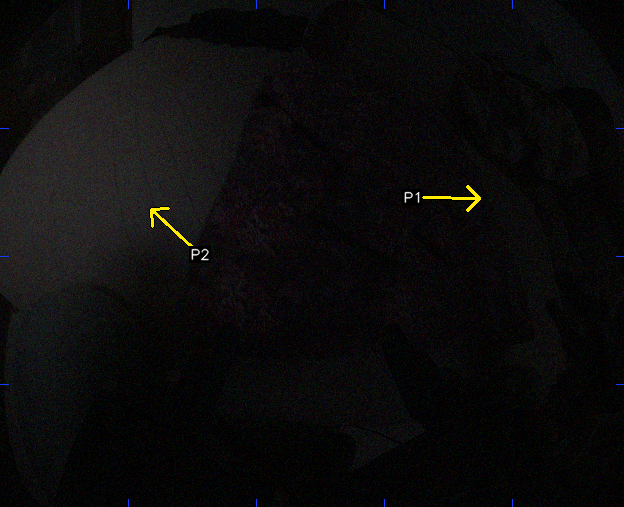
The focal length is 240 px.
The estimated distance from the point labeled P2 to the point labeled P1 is 45.6 cm.
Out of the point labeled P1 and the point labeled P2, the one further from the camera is the point labeled P1.
